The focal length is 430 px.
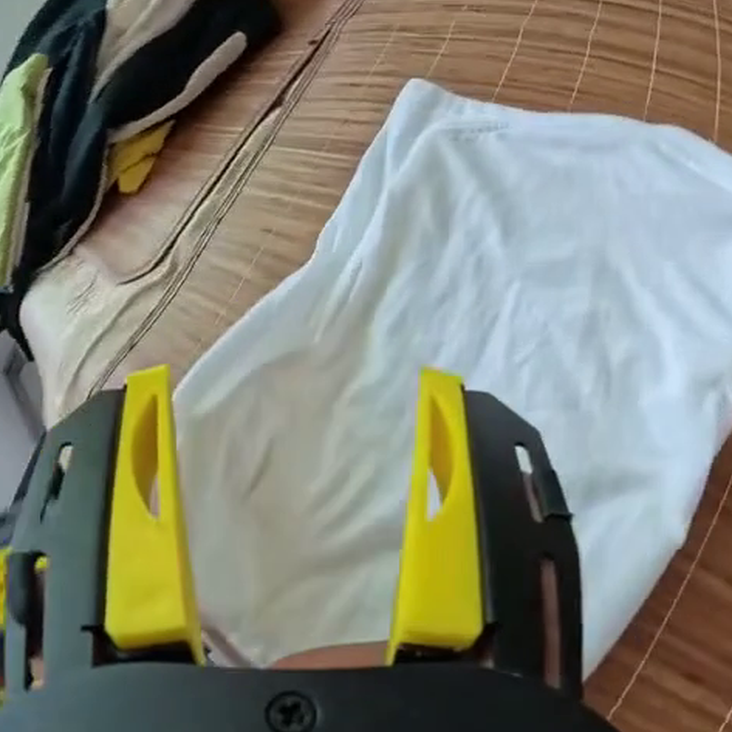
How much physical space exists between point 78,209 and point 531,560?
0.657 meters

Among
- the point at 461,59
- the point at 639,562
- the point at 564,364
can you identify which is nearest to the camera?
the point at 639,562

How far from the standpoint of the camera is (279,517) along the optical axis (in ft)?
0.822

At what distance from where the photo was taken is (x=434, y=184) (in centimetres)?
27.9

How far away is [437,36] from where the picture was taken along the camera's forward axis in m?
0.360

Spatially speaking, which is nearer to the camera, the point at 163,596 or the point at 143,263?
the point at 163,596

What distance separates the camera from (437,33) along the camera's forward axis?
36.0 cm

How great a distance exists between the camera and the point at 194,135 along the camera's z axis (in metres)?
0.474

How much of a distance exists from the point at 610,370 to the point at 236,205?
0.353m

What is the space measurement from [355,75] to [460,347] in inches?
12.56

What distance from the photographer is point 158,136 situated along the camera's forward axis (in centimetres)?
48.9

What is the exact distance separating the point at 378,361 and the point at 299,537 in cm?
11.9

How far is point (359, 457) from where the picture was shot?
25.6 cm

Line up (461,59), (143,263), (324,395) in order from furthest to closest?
(143,263) > (461,59) > (324,395)

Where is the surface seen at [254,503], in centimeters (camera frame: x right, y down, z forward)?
(-7.0, 8.7, 25.9)

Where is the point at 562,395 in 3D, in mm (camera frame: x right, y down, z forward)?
(109, 15, 229)

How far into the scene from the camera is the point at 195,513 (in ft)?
0.881

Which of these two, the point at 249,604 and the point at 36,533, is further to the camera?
the point at 249,604

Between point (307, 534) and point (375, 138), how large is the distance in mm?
303

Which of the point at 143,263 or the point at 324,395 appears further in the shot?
the point at 143,263

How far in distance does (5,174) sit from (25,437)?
116.9 cm

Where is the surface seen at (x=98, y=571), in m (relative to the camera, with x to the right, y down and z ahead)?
(-0.044, 0.035, 0.058)

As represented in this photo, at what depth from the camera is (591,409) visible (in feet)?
0.724
